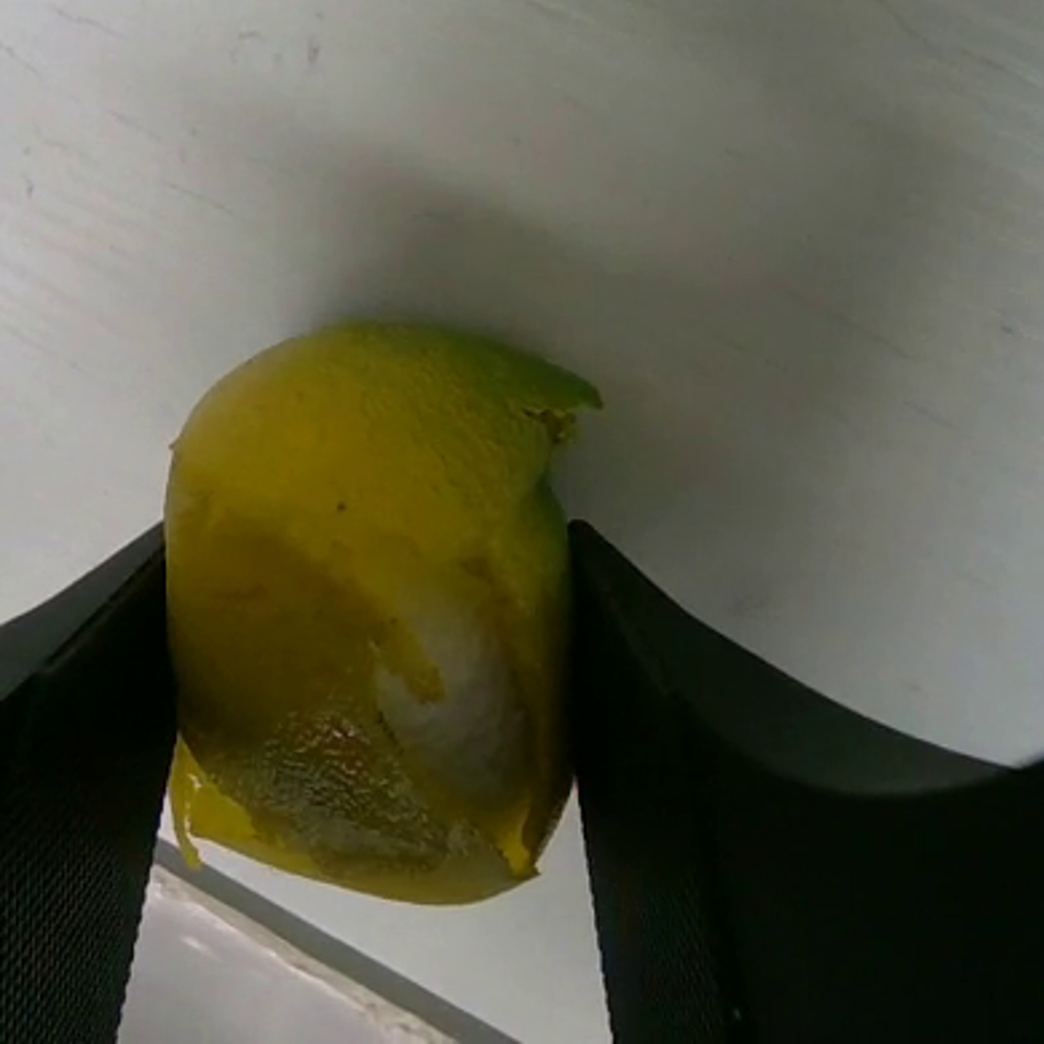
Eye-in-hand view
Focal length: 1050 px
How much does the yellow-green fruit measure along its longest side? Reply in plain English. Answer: Somewhere around 6.9 cm.
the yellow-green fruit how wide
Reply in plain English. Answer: I'd put it at 4.6 cm.
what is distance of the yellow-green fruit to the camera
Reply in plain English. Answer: I'd say 11.0 cm.
